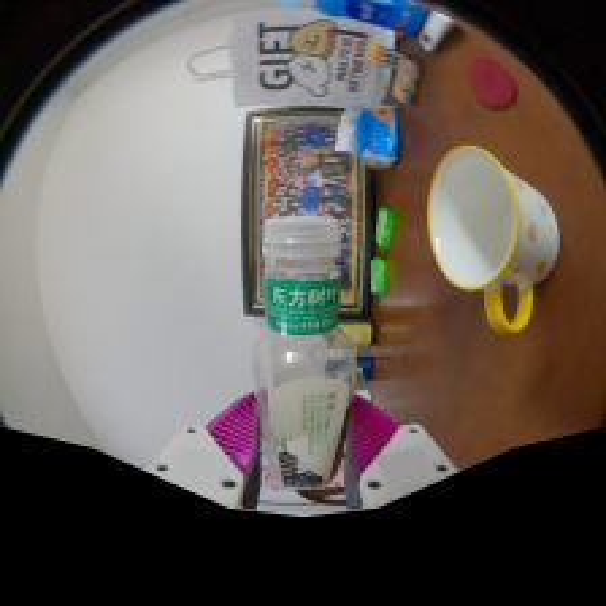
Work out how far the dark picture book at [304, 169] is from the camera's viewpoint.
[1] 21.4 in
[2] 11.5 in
[1]
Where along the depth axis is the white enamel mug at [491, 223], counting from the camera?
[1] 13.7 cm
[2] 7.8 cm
[1]
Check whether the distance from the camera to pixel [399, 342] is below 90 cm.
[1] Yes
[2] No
[1]
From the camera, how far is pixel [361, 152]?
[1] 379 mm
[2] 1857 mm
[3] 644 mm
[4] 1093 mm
[1]
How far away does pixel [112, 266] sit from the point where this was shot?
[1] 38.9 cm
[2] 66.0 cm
[2]
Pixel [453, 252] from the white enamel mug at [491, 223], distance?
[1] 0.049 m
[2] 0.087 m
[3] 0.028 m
[1]
